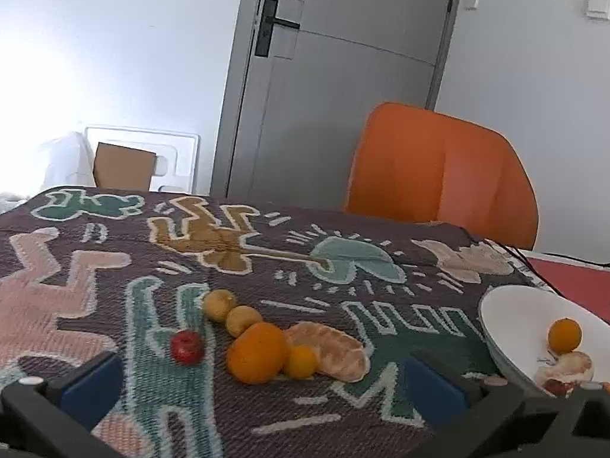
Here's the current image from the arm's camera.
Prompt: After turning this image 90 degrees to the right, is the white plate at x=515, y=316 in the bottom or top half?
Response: bottom

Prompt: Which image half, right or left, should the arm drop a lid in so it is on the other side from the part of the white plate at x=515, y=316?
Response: left

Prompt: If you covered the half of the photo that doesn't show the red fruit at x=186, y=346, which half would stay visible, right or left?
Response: left

